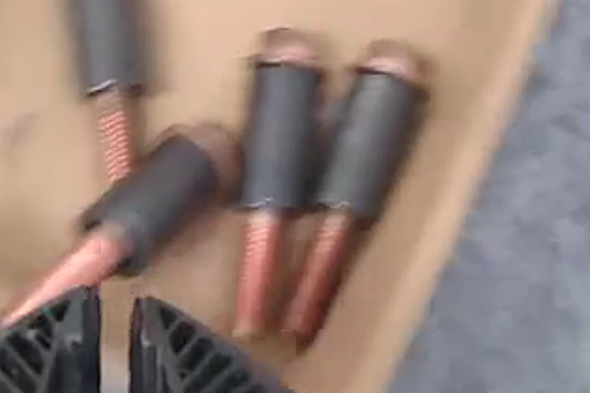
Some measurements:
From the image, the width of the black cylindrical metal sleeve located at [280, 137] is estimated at 1.7 centimeters.
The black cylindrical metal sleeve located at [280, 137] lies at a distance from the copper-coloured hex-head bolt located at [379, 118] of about 2.6 centimeters.
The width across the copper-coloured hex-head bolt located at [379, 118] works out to 1.6 centimeters.
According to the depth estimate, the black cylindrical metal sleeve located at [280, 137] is 20.3 centimeters from the camera.
